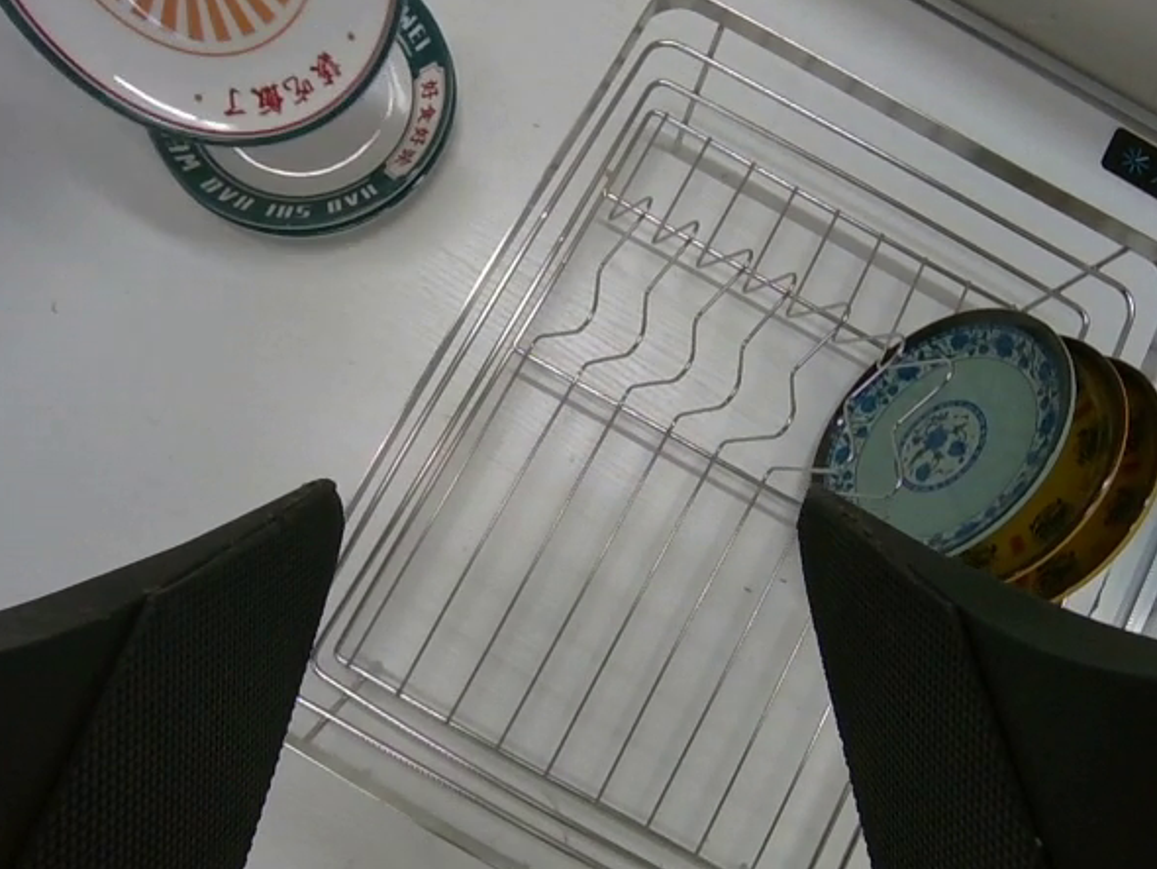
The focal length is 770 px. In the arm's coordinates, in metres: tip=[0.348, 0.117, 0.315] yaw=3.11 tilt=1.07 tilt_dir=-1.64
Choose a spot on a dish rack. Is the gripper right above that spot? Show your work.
Dish rack: at (567, 630)
Spot straight below the gripper: (556, 537)
Gap right in the picture ≈ 0.007 m
Gap up in the picture ≈ -0.053 m
Picture right, in the arm's axes = (cos(yaw), sin(yaw)) = (cos(3.11), sin(3.11)) = (-1.000, 0.032)
Picture up, in the arm's axes = (-sin(yaw), cos(yaw)) = (-0.032, -1.000)
Move = gap right · picture right + gap up · picture up = 0.007 · (-1.000, 0.032) + (-0.053) · (-0.032, -1.000) = (-0.005, 0.053) m
Goal = tip + move = (0.348, 0.117) + (-0.005, 0.053) = (0.343, 0.170) m
Length of the move = √((-0.005)² + 0.053²) = 0.053 m
Lined up (within 0.02 m)? 0.053 ≥ 0.02, so no
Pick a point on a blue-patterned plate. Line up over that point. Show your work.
Blue-patterned plate: at (946, 434)
Spot straight below the gripper: (556, 537)
Gap right in the picture ≈ 0.198 m
Gap up in the picture ≈ 0.051 m
Picture right, in the arm's axes = (cos(yaw), sin(yaw)) = (cos(3.11), sin(3.11)) = (-1.000, 0.032)
Picture up, in the arm's axes = (-sin(yaw), cos(yaw)) = (-0.032, -1.000)
Move = gap right · picture right + gap up · picture up = 0.198 · (-1.000, 0.032) + 0.051 · (-0.032, -1.000) = (-0.200, -0.045) m
Goal = tip + move = (0.348, 0.117) + (-0.200, -0.045) = (0.148, 0.072) m
Length of the move = √((-0.200)² + (-0.045)²) = 0.205 m
Lined up already (within 0.02 m)? 0.205 ≥ 0.02, so no
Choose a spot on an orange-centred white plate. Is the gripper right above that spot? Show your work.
Orange-centred white plate: at (232, 40)
Spot straight below the gripper: (556, 537)
Gap right in the picture ≈ -0.153 m
Gap up in the picture ≈ 0.219 m
Picture right, in the arm's axes = (cos(yaw), sin(yaw)) = (cos(3.11), sin(3.11)) = (-1.000, 0.032)
Picture up, in the arm's axes = (-sin(yaw), cos(yaw)) = (-0.032, -1.000)
Move = gap right · picture right + gap up · picture up = -0.153 · (-1.000, 0.032) + 0.219 · (-0.032, -1.000) = (0.146, -0.224) m
Goal = tip + move = (0.348, 0.117) + (0.146, -0.224) = (0.494, -0.107) m
Length of the move = √(0.146² + (-0.224)²) = 0.267 m
Lined up (within 0.02 m)? 0.267 ≥ 0.02, so no
